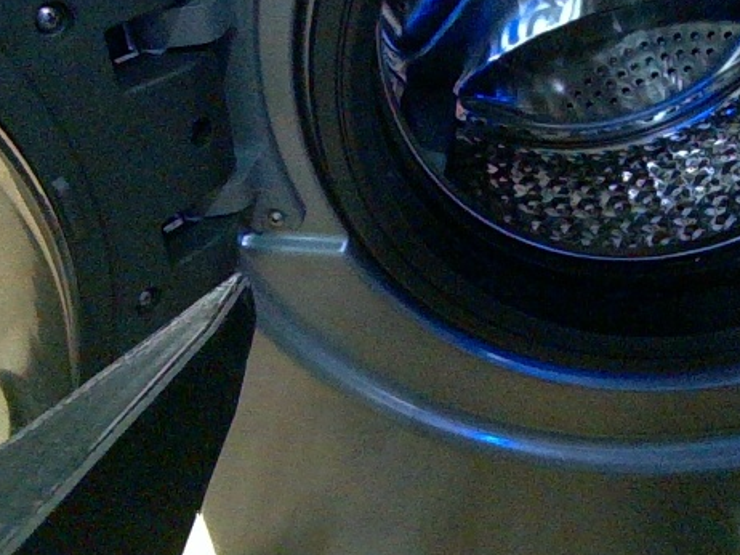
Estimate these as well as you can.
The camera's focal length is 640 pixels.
Input: How far must I push the gripper forward so the fingertips line up with the hinge located at (233, 63)?
A. 0.07 meters
B. 0.11 meters
C. 0.04 meters
D. 0.19 meters
Output: D.
Input: Determine the left-right offset of the hinge located at (233, 63) from the fingertips.
A. 0.11 meters right
B. 0.11 meters left
Output: B.
